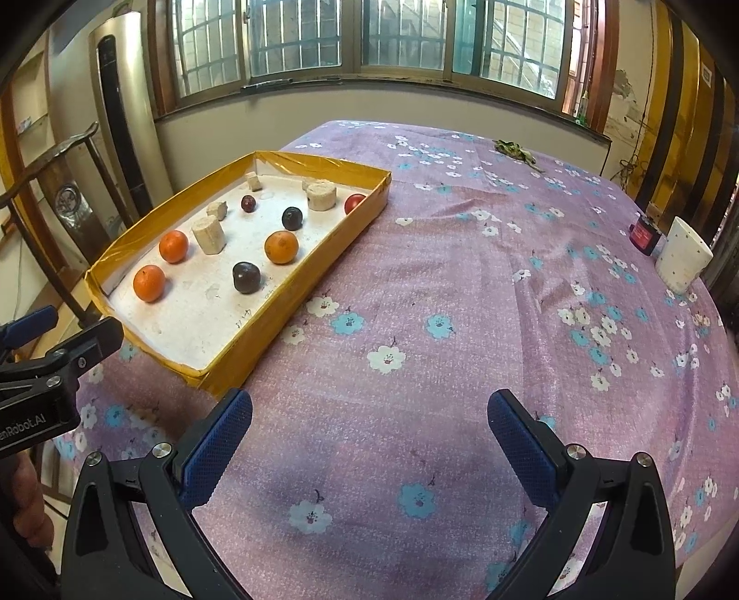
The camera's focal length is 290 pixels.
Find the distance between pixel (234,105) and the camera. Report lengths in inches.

45.5 inches

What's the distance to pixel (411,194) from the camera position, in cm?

36.2 centimeters

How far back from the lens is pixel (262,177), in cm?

38.5 centimeters

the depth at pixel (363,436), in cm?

15.7 centimeters

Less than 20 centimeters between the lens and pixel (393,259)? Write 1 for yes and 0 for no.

0

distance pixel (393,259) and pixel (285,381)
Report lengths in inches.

5.9 inches

